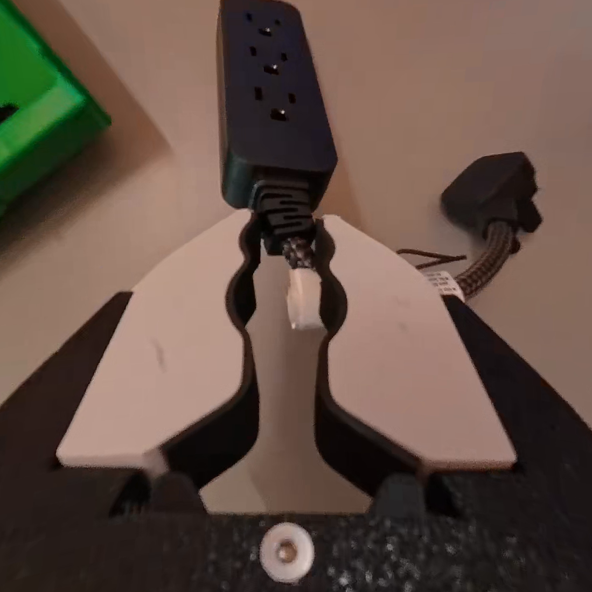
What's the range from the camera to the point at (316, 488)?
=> 224 millimetres
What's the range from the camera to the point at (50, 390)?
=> 73 millimetres
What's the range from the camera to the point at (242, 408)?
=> 73 millimetres
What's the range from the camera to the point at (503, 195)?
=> 186 millimetres
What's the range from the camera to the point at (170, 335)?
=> 84 millimetres
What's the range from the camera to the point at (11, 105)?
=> 198 millimetres
